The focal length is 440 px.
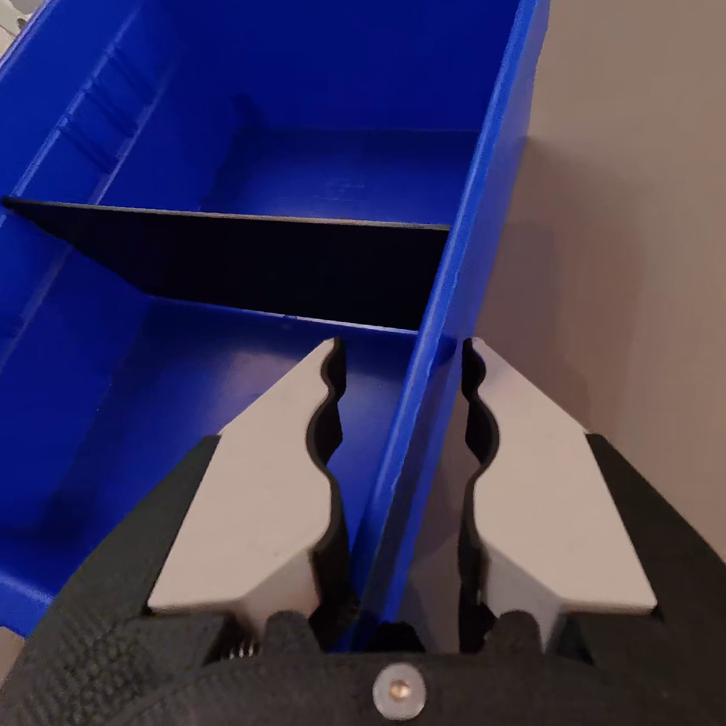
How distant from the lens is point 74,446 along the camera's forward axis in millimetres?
242

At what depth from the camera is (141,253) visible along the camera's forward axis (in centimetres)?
21.2

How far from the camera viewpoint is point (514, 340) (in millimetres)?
194

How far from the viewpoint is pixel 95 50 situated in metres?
0.231

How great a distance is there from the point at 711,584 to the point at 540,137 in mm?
235

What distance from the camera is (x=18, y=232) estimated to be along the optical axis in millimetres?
213

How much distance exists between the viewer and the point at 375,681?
4.9 centimetres

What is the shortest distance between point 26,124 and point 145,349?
0.354 ft

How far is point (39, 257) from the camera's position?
0.220 metres

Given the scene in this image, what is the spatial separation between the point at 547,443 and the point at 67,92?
0.848 ft

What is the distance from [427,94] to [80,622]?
0.257 meters

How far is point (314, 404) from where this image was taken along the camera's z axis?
0.334ft

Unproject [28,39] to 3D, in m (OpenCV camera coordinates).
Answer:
(-0.137, -0.135, 0.211)

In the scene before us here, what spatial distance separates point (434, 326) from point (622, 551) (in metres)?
0.060

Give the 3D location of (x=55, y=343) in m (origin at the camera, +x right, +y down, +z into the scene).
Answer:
(-0.143, -0.008, 0.230)

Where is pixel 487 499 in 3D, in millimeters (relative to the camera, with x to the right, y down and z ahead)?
(23, 24, 75)

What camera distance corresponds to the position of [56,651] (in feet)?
0.193

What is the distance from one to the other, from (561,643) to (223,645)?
0.047 meters
